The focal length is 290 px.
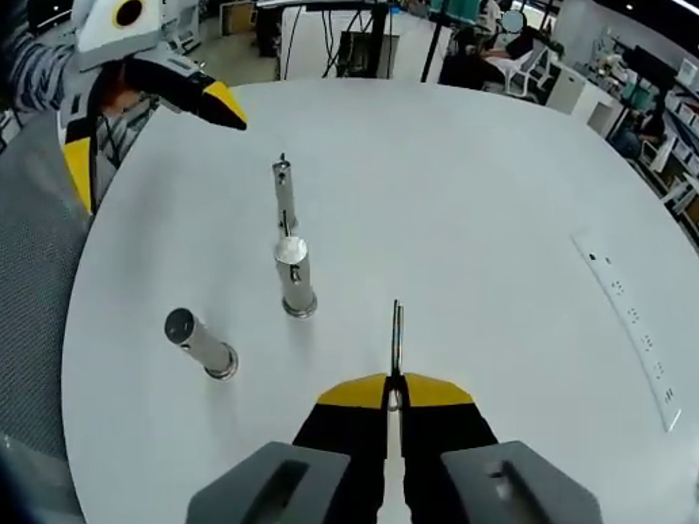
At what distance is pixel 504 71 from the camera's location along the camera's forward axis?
1654 mm

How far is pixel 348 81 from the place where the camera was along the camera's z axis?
46.7 cm

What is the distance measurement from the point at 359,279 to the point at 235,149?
229mm

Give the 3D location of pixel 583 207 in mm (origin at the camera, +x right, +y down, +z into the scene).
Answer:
(350, -79, 323)

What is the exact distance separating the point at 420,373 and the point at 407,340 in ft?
0.085

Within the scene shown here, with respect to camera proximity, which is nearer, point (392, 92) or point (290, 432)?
point (290, 432)

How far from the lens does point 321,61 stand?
1.585m

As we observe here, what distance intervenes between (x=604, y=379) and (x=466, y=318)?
6.58 inches

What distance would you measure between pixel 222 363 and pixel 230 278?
75mm

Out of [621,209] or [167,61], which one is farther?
[621,209]

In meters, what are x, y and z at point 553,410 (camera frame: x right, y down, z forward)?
(0.157, 0.123, 0.163)

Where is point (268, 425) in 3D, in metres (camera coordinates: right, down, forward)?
(-0.053, 0.103, 0.156)

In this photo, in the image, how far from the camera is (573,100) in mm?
2033

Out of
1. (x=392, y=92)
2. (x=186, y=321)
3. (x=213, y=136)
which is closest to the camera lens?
(x=186, y=321)

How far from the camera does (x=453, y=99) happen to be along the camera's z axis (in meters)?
0.475

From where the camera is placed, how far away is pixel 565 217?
0.302 meters

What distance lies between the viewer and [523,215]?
0.952 feet

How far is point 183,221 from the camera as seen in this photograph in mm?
244

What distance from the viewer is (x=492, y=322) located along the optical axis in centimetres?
20.9

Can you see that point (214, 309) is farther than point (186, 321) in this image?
Yes

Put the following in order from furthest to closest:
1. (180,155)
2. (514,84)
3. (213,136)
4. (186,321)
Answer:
(514,84)
(213,136)
(180,155)
(186,321)

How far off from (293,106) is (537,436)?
0.495 metres

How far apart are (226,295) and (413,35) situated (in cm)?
203.9
